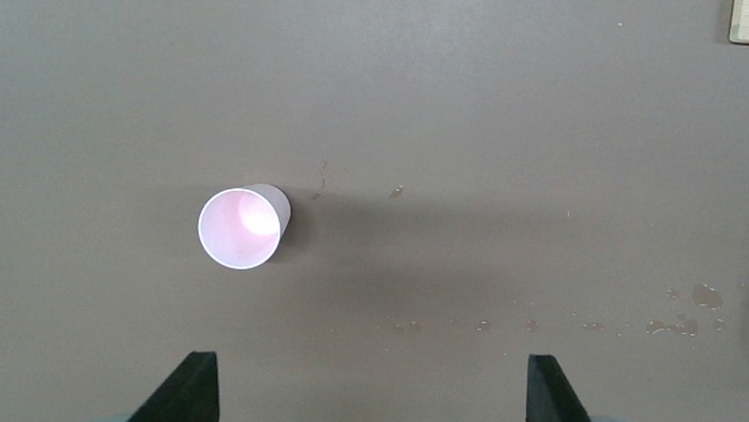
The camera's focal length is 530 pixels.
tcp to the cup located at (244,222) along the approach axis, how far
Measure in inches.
15.4 in
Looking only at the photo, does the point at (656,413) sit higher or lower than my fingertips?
lower
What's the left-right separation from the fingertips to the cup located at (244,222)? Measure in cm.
left by 16.6 cm
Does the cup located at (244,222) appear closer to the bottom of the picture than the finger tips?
no
